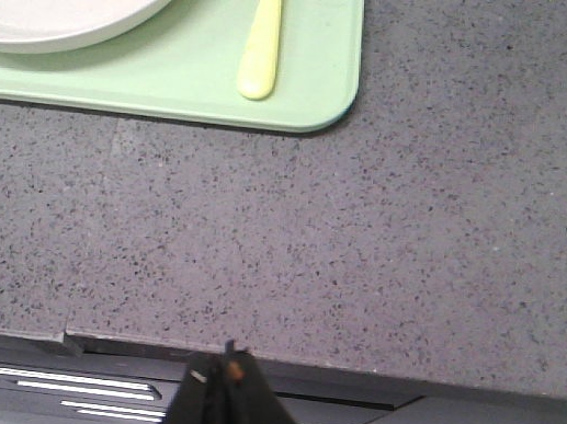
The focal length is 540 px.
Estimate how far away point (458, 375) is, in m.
0.26
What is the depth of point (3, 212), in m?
0.31
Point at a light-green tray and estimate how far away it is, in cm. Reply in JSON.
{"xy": [170, 68], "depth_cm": 34.1}
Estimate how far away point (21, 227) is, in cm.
30.3
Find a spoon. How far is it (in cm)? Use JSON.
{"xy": [258, 62], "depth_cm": 33.5}
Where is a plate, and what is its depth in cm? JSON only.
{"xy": [10, 26], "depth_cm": 35.9}
